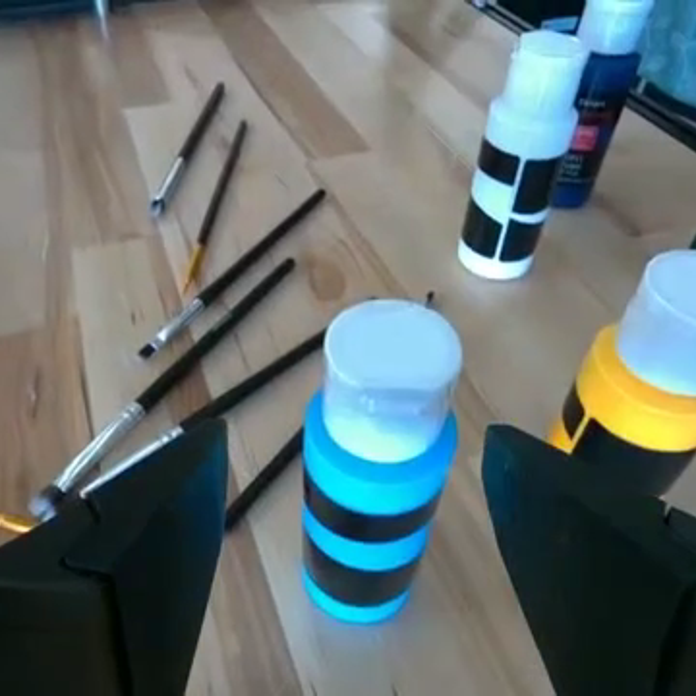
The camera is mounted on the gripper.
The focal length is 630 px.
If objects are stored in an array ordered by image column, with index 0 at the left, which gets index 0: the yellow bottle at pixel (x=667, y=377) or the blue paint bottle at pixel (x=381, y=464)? The blue paint bottle
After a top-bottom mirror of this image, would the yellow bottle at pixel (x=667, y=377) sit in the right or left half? Right
